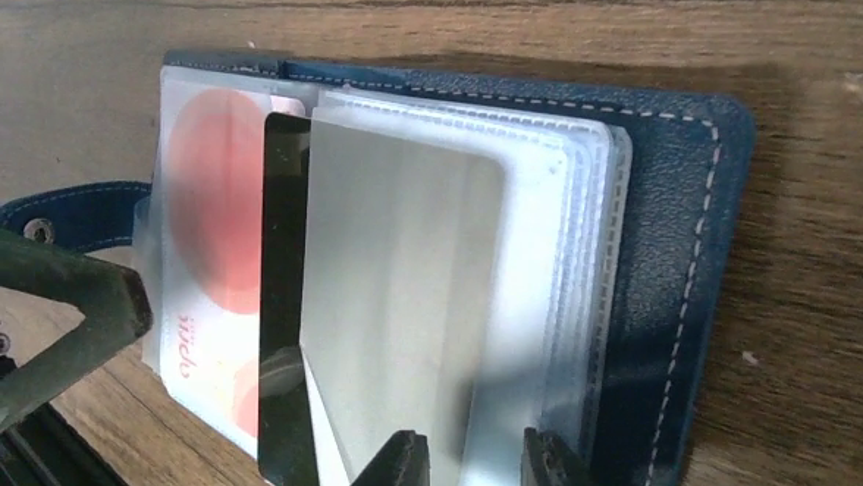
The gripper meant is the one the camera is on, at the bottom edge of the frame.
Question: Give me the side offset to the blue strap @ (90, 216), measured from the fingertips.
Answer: Left 106 millimeters

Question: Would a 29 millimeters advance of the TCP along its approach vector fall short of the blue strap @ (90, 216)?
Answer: Yes

